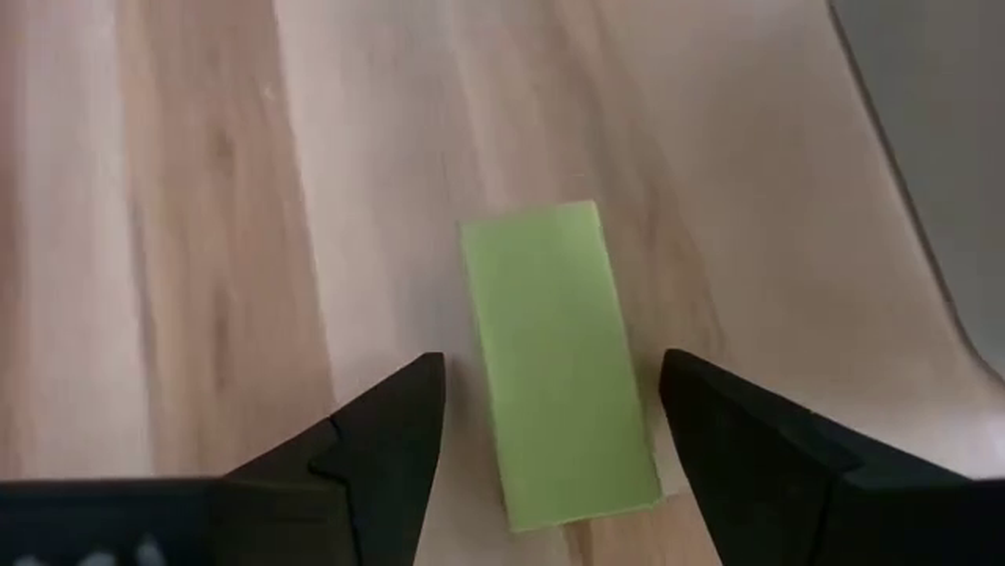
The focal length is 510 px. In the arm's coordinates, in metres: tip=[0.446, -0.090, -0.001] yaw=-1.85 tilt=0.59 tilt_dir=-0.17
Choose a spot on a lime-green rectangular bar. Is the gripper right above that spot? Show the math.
Lime-green rectangular bar: at (553, 362)
Spot straight below the gripper: (561, 370)
Error right in the image ≈ -0.002 m
Error up in the image ≈ 0.000 m
Image right, in the arm's axes = (cos(yaw), sin(yaw)) = (cos(-1.85), sin(-1.85)) = (-0.276, -0.961)
Image up, in the arm's axes = (-sin(yaw), cos(yaw)) = (0.961, -0.276)
Move = error right · image right + error up · image up = -0.002 · (-0.276, -0.961) + 0.000 · (0.961, -0.276) = (0.001, 0.002) m
Target = tip + move = (0.446, -0.090) + (0.001, 0.002) = (0.447, -0.088) m
Distance to move = √(0.001² + 0.002²) = 0.002 m
Lined up (within 0.02 m)? 0.002 < 0.02, so yes
